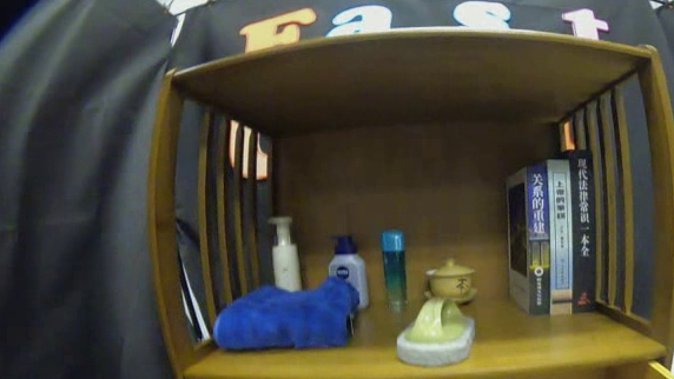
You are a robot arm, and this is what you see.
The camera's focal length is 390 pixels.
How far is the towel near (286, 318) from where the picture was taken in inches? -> 17.0 inches
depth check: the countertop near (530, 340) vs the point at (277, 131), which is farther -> The point at (277, 131)
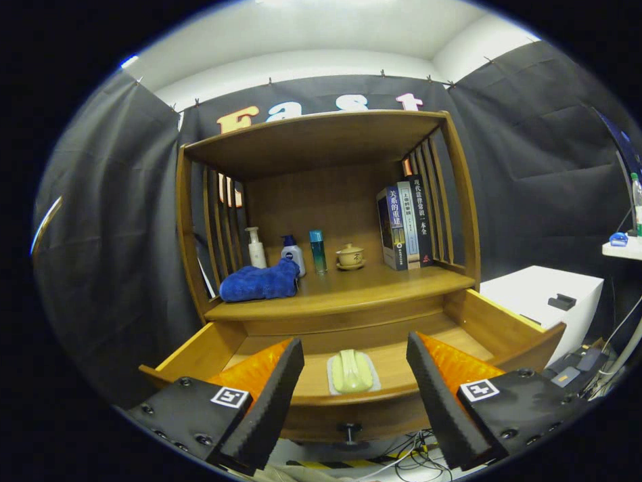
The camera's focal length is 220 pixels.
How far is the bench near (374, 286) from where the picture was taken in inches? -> 17.8 inches
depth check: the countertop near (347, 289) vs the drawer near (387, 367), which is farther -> The countertop
